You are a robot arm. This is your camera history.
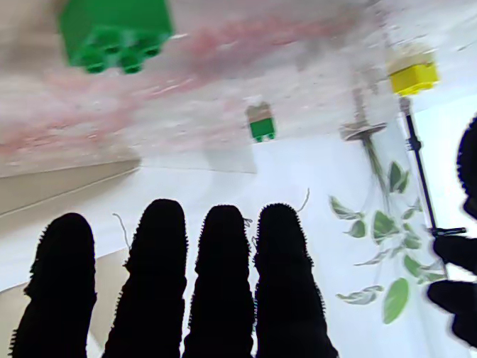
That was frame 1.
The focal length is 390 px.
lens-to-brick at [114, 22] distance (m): 0.13
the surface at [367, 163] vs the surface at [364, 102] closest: surface at [364, 102]
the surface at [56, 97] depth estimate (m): 0.24
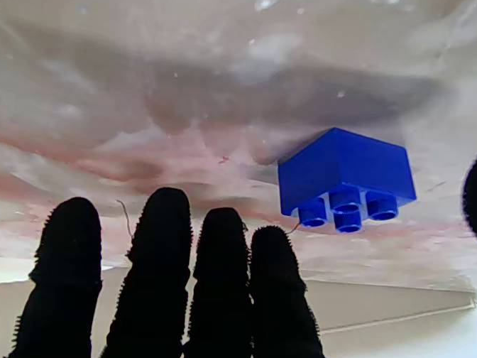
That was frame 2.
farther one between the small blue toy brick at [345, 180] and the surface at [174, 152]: surface at [174, 152]
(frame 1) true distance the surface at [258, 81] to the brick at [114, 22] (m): 0.19
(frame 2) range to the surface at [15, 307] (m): 0.25
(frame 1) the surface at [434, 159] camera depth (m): 1.07
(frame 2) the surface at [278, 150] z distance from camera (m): 0.15
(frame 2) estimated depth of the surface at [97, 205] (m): 0.19
